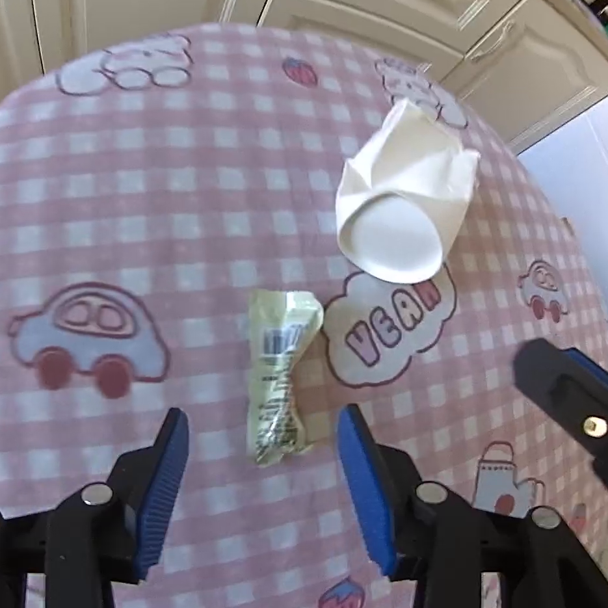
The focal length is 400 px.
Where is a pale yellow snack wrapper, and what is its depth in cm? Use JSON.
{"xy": [284, 320], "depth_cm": 17.7}
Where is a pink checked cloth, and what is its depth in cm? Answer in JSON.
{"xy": [60, 288], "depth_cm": 15.5}
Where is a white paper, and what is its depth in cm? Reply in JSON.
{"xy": [404, 191], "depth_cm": 16.3}
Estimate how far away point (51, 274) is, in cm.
15.5
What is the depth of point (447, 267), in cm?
21.8
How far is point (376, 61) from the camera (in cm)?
24.2
